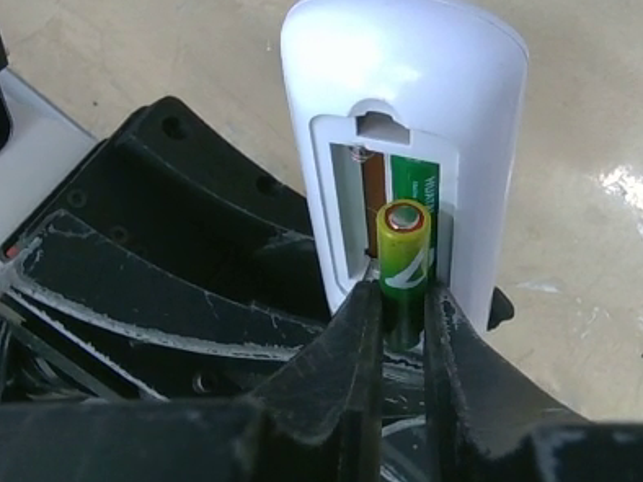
Looking at the green battery at (402, 245) and the spot at (181, 229), the camera sits closer to the green battery at (402, 245).
Of the two, the spot at (513, 374) and the spot at (506, 133), the one nearest the camera is the spot at (513, 374).
The camera's distance to the spot at (312, 414) comes out to 3.0 inches.
The spot at (292, 334) lies at roughly 6.7 inches from the camera.
Measured from the camera, the spot at (625, 7) is 11.0 inches away.
